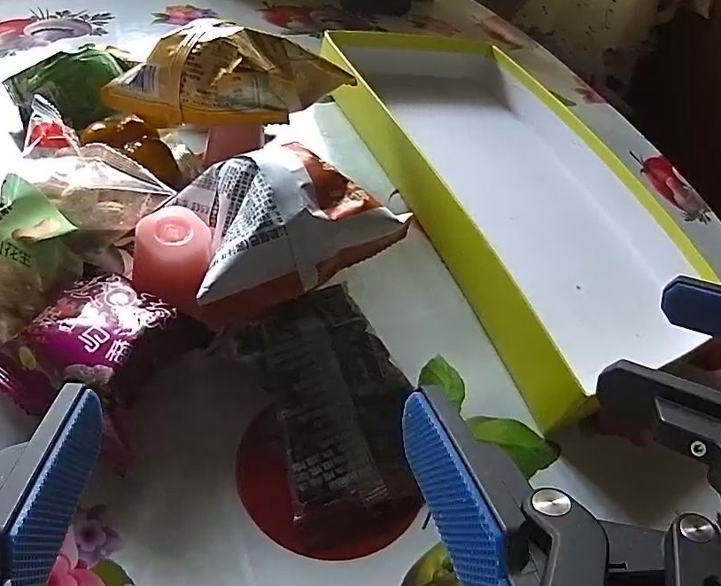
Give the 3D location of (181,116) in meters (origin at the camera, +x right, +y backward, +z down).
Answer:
(-0.079, -0.226, -0.080)

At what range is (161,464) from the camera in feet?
0.554

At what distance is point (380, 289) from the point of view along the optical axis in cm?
24.6

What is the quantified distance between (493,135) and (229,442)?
0.280 metres

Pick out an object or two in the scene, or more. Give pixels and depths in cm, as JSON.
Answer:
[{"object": "dark packet", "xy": [329, 403], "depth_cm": 18.1}, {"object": "pink cup", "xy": [171, 247], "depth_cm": 17.8}]

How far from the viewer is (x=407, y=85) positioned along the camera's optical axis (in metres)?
0.375

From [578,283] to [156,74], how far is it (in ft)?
0.788

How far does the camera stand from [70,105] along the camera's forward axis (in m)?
0.248

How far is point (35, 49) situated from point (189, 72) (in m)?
0.199

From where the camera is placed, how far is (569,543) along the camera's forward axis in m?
0.072

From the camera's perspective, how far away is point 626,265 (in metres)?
0.307

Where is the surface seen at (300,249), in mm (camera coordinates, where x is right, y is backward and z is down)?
(-20, -181, -14)

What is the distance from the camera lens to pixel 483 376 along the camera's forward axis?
0.230 m

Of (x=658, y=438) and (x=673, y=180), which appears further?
(x=673, y=180)

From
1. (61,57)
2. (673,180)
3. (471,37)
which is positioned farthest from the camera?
(471,37)

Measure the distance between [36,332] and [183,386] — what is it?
5.9 cm

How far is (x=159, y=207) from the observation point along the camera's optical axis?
189 millimetres

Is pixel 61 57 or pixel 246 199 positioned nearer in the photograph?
pixel 246 199
